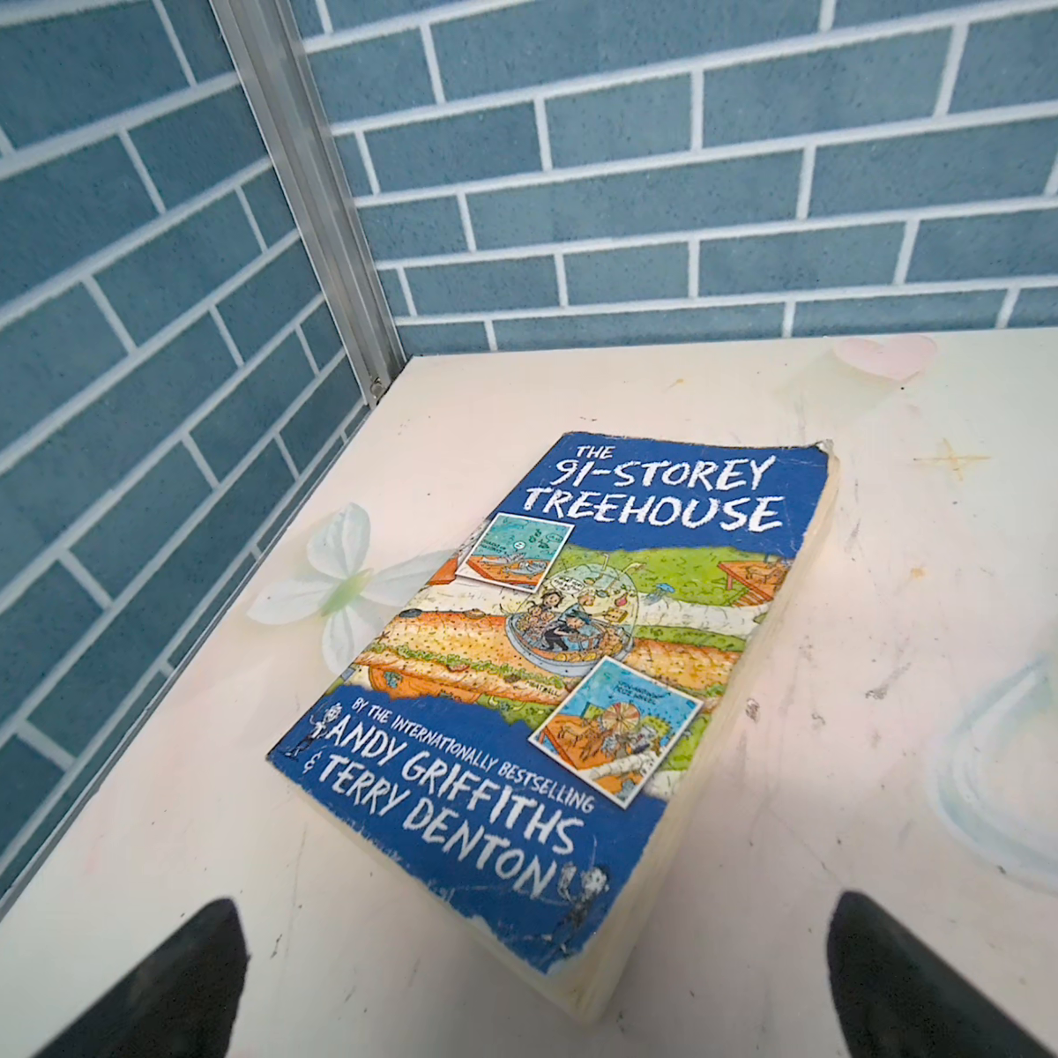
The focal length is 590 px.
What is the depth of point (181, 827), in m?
0.222
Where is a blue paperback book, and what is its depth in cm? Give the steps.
Position in the image: (515, 740)
Edge pixels: (429, 889), (805, 446)
Span in pixels = sqrt((805 - 429)^2 + (889 - 446)^2) = 581 px
True span ≈ 20.0 cm
Distance = focal length * true span / span in pixels = 590 * 20.0 / 581 = 20.3 cm
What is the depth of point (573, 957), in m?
0.138
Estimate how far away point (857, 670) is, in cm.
21.4
